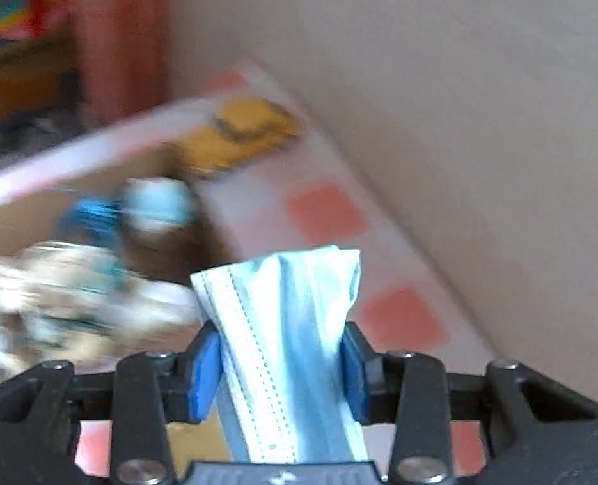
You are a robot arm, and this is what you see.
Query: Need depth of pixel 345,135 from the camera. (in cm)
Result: About 44 cm from the camera.
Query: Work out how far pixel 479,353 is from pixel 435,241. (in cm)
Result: 10 cm
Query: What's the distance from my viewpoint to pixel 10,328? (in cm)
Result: Roughly 28 cm from the viewpoint.
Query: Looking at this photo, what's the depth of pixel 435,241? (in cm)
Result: That's 38 cm.
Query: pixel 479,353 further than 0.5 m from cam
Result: No
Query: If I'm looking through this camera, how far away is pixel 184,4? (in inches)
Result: The camera is 26 in from pixel 184,4.
